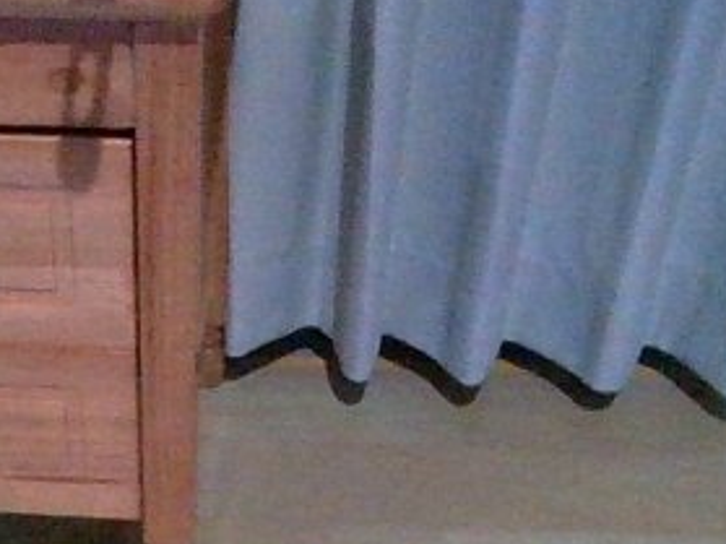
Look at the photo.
point (370, 464) distance from lens:
1055 millimeters
distance from point (417, 295) to point (610, 266):
185 millimeters
deeper of point (48, 100) and point (610, 266):
point (610, 266)
distance from point (160, 95) to point (683, 141):
547 millimeters
depth of point (165, 269):
648 millimeters
less depth (point (160, 95) vs point (417, 295)):
point (160, 95)
point (683, 141) depth from viewpoint:
978 millimeters
